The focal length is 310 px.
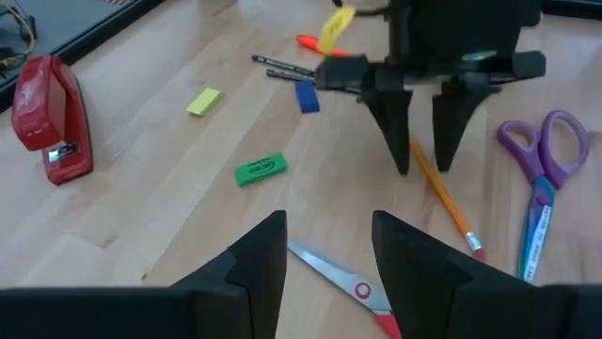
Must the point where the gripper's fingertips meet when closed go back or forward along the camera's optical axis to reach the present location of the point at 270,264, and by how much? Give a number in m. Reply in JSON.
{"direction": "back", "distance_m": 0.033}

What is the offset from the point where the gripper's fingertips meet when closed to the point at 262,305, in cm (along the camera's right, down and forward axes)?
(-2.0, 1.2, -3.8)

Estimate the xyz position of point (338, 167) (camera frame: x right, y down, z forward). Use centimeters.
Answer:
(3.4, -0.5, 29.4)

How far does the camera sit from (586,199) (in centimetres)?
26.1

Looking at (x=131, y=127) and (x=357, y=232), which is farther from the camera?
(x=131, y=127)

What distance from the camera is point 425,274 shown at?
0.069 metres

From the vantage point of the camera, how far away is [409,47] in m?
0.219

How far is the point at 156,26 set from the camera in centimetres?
48.1

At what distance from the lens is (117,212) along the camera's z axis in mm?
273

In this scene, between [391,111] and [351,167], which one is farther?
[351,167]

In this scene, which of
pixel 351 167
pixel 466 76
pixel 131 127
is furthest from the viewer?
pixel 131 127

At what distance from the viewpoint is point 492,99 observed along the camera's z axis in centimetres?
34.3

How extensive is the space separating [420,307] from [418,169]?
23.3 centimetres

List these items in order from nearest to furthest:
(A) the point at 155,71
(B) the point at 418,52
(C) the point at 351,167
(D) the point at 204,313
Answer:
(D) the point at 204,313
(B) the point at 418,52
(C) the point at 351,167
(A) the point at 155,71

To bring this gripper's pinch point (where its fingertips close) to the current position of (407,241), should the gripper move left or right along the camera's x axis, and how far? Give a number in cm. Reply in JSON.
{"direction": "right", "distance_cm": 1.7}

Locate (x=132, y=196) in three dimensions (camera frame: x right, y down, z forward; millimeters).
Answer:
(-160, 23, 283)

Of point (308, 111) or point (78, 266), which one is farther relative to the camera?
point (308, 111)

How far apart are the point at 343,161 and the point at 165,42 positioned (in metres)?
0.341

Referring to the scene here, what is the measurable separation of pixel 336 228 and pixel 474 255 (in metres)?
0.109

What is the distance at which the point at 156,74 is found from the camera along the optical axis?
40.1cm

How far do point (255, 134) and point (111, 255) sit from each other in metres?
0.171

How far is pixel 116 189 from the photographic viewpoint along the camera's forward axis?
11.36 inches

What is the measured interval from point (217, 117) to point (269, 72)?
0.308 ft

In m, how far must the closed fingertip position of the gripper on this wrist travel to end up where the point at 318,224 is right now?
0.150

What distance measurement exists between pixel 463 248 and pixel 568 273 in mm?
74

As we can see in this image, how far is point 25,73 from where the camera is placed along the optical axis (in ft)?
1.044

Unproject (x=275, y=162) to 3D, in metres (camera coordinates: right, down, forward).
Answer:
(-0.027, -0.009, 0.292)
